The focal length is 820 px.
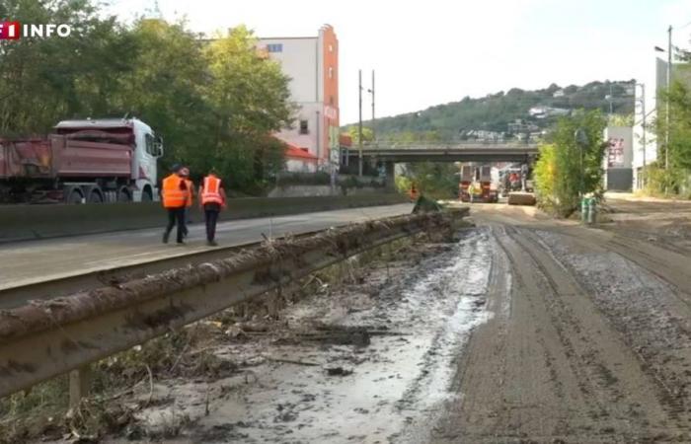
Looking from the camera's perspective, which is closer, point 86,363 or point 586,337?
point 86,363

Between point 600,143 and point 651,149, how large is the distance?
148ft

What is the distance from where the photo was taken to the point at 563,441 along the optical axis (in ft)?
15.2

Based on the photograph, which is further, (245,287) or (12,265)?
(12,265)

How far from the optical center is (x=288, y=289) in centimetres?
934

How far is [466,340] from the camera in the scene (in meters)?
7.57

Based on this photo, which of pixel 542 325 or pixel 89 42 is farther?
pixel 89 42

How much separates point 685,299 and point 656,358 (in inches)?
137

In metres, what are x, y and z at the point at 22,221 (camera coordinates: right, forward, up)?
(-7.76, 19.67, 0.01)

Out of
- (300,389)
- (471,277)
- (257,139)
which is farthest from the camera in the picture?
(257,139)

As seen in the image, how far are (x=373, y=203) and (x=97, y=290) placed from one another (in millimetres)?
50304

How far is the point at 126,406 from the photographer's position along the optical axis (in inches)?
209

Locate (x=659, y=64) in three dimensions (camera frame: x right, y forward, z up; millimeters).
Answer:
(28050, 73125, 14047)

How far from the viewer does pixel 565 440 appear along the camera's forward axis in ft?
15.3

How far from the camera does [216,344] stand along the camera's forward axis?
730cm

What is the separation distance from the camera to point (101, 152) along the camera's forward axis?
86.5 ft

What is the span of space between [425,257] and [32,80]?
21422mm

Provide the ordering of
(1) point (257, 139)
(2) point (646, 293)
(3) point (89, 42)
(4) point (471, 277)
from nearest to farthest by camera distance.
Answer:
(2) point (646, 293)
(4) point (471, 277)
(3) point (89, 42)
(1) point (257, 139)

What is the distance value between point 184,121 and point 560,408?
41.4 m

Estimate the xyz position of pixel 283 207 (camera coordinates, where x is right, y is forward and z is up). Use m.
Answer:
(-2.85, 37.91, 0.66)

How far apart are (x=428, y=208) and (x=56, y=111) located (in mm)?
18565

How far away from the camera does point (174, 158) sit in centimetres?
4438

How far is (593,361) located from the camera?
21.7 feet
